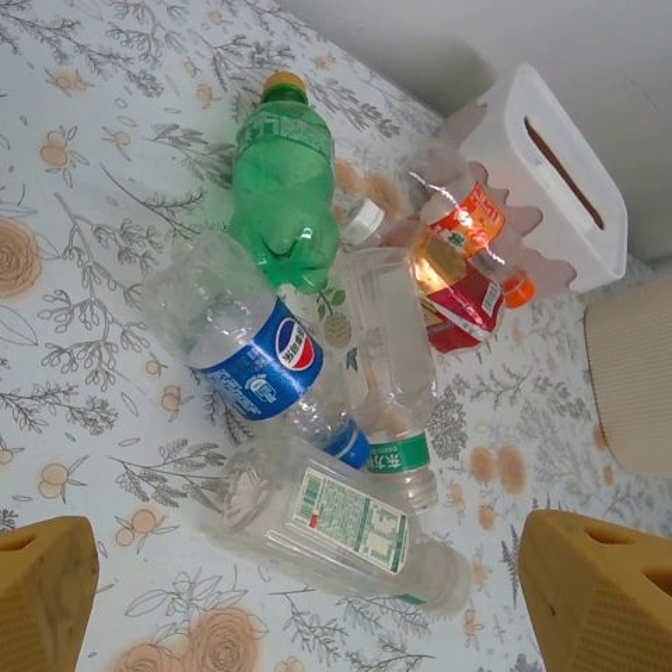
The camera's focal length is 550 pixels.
1. To move the white label at pixel x=356, y=524 onto the spot of the Pepsi bottle at pixel x=216, y=314 by the shortest path, which way does it go in the image, right or left?
left
2. If the Pepsi bottle at pixel x=216, y=314 slid a bit rightward in the camera's view, would the room between it and the gripper become smaller or larger?
smaller
